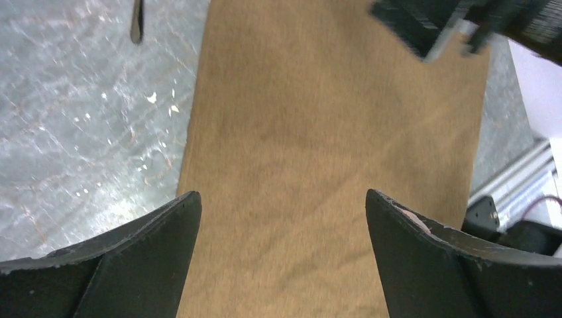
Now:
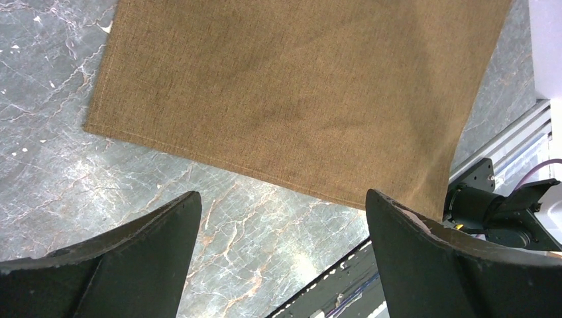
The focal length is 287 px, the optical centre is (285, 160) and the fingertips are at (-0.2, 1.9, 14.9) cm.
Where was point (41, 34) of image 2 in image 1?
[105, 106]
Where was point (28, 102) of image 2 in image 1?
[92, 155]
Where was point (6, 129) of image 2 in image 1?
[75, 176]
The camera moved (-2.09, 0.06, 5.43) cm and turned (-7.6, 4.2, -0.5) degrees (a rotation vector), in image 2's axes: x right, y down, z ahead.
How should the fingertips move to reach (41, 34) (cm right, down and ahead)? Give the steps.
Match in image 1: (105, 106)
Lens distortion: small
With the camera's turn undone = (105, 106) rotated by (7.6, -4.2, 0.5) degrees = (68, 59)
Disparity in x = 68 - 41 = 27 px
Pixels from centre = 68 - 285 = -217 px
Depth = (focal length * move right - pixels from centre * move ahead) / disparity = (287 * (-2.09) - (-217) * 5.43) / 27 = (-599.83 - (-1178.31)) / 27 = 578.48 / 27 = 21.4 cm
Right of the camera ~ -18.4 cm
Down from the camera ~ -9.5 cm
Offset = (right, down, depth) - fingertips = (-18.4, -9.5, 21.4) - (-0.2, 1.9, 14.9) = (-18.2, -11.4, 6.5) cm
If I closed now, would that point be between the fingertips? no
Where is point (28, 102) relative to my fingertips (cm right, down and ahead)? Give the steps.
Match in image 1: (92, 155)
Lens distortion: small
With the camera's turn undone = (92, 155) rotated by (7.6, -4.2, 0.5) degrees = (57, 113)
Disparity in x = 57 - 28 = 29 px
Pixels from centre = 57 - 285 = -228 px
Depth = (focal length * move right - pixels from centre * move ahead) / disparity = (287 * (-2.09) - (-228) * 5.43) / 29 = (-599.83 - (-1238.04)) / 29 = 638.21 / 29 = 22.0 cm
Right of the camera ~ -19.9 cm
Down from the camera ~ -4.5 cm
Offset = (right, down, depth) - fingertips = (-19.9, -4.5, 22.0) - (-0.2, 1.9, 14.9) = (-19.7, -6.4, 7.1) cm
If I closed now, would that point be between the fingertips? no
